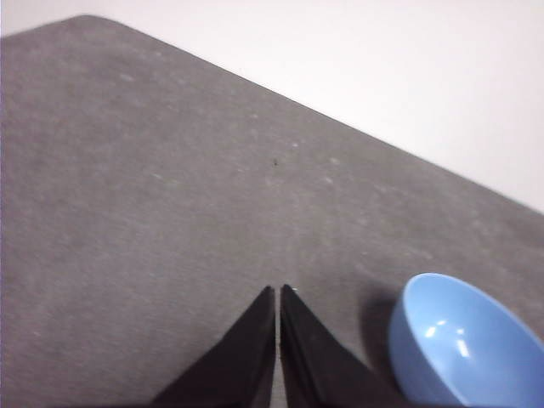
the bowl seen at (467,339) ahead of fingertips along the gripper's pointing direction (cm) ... 16
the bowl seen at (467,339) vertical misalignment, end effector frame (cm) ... 15 down
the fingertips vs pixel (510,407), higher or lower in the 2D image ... higher
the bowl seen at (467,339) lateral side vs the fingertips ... right
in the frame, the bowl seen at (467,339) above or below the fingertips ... below
